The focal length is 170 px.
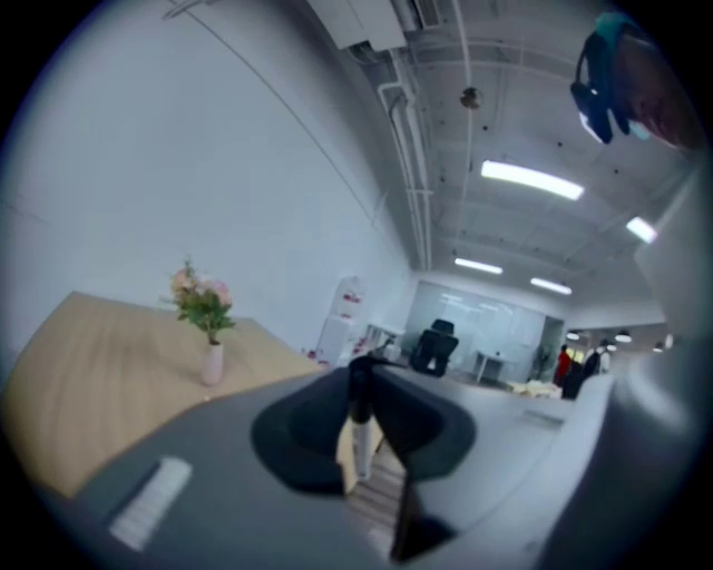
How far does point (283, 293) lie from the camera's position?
1.217 m

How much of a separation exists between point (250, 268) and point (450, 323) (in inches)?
96.12

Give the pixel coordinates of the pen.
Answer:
(359, 418)

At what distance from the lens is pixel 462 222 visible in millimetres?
3840

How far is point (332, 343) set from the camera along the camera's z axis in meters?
1.702

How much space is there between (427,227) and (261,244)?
2842 millimetres

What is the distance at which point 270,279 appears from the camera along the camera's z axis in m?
1.087

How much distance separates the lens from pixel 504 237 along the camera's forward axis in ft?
11.751

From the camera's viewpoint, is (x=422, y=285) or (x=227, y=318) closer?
(x=227, y=318)

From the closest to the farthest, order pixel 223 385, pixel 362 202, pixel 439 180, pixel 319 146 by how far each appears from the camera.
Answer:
pixel 223 385 → pixel 319 146 → pixel 362 202 → pixel 439 180

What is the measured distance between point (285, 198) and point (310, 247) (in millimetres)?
444

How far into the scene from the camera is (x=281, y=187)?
96.6cm

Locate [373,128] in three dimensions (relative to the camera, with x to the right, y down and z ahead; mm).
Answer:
(199, -1994, 1677)

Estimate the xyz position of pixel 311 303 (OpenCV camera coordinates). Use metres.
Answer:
(-0.437, 0.173, 1.534)

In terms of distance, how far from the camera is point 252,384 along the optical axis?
421mm

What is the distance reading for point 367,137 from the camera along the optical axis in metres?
1.624

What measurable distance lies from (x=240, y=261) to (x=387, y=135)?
234.9 centimetres

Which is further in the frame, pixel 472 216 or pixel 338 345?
pixel 472 216
